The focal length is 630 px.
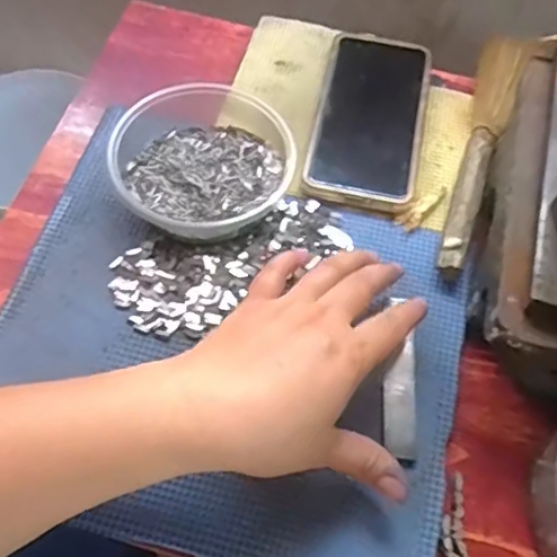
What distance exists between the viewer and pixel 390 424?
0.356 meters

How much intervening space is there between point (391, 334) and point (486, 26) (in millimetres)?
429

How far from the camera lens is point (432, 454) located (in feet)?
1.161

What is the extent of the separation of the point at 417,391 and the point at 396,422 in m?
0.025

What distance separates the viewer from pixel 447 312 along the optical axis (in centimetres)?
39.6

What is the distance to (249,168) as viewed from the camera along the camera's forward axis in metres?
0.409

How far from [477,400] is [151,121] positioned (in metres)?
0.271

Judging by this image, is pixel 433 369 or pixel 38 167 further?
pixel 38 167

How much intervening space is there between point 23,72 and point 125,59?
610 mm

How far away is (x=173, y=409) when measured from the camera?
269 millimetres

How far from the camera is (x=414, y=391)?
1.216 ft

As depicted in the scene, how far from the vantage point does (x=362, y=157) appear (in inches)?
17.50

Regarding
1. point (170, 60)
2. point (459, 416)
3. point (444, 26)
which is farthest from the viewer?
point (444, 26)

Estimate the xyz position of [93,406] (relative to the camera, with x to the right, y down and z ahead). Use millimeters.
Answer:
(-78, 54, 265)

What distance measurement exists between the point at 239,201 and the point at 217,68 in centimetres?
17.0

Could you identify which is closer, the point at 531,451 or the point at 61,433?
the point at 61,433

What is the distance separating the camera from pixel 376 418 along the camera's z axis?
35.4 centimetres

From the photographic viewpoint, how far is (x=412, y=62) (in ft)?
1.613

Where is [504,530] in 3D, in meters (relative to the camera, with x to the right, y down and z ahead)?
(0.122, 0.136, 0.346)

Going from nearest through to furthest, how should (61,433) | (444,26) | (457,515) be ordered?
(61,433) → (457,515) → (444,26)

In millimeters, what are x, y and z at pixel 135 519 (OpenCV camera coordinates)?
(-73, 124, 324)

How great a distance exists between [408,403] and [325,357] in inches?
3.73

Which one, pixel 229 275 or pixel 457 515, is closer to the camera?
pixel 457 515
